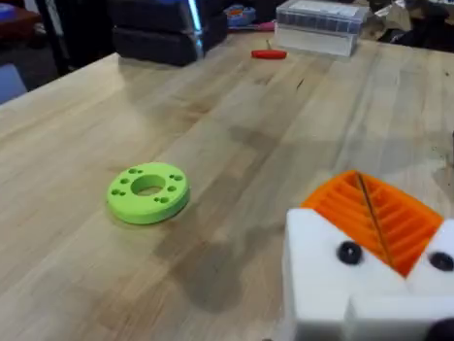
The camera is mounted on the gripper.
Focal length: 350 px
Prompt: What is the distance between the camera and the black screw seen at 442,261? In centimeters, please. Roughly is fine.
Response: roughly 11 cm

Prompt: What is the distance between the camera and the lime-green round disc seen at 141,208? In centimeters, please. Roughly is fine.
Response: roughly 37 cm

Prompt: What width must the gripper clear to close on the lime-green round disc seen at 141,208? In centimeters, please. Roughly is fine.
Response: roughly 9 cm

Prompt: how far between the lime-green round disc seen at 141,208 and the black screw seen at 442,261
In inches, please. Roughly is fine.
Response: roughly 13 in

